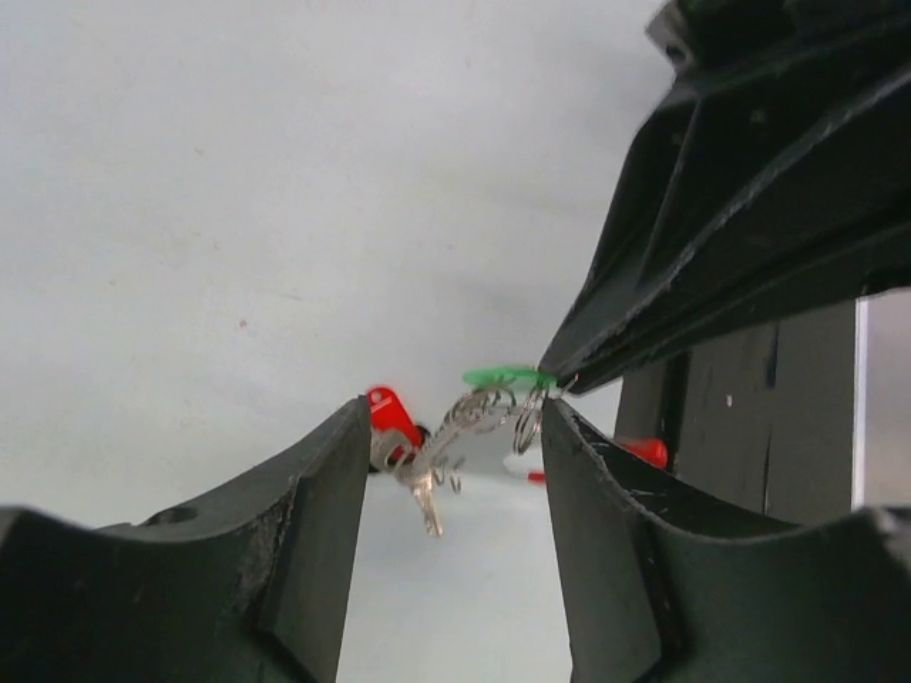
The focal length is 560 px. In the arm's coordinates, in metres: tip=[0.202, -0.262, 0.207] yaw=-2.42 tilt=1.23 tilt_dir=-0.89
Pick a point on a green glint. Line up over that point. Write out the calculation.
Green glint: pixel (517, 376)
Spot straight below the gripper: (427, 485)
Offset right in the image ≈ 0.019 m
Offset up in the image ≈ 0.011 m
Image right, in the arm's axes = (cos(yaw), sin(yaw)) = (cos(-2.42), sin(-2.42)) = (-0.751, -0.661)
Image up, in the arm's axes = (-sin(yaw), cos(yaw)) = (0.661, -0.751)
Move = offset right * image right + offset up * image up = 0.019 * (-0.751, -0.661) + 0.011 * (0.661, -0.751) = (-0.007, -0.021) m
Target = tip + move = (0.202, -0.262) + (-0.007, -0.021) = (0.195, -0.283) m
Length of the move = sqrt((-0.007)^2 + (-0.021)^2) = 0.022 m
Lined up already (within 0.02 m)? 0.022 >= 0.02, so no
